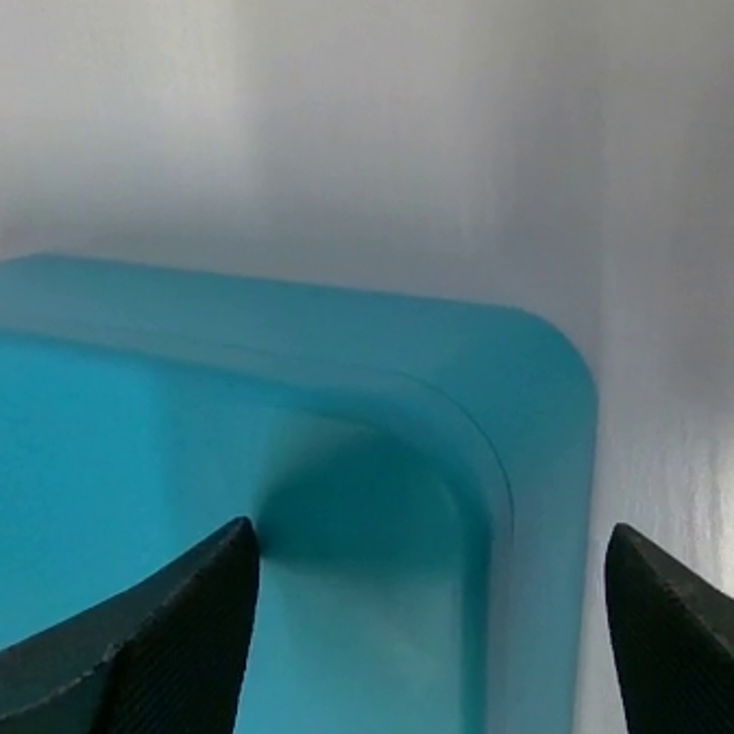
Measured along the approach axis, the fingertips are short of the teal box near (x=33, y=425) by 3 cm.
In the photo, the teal box is found to the left of the gripper.
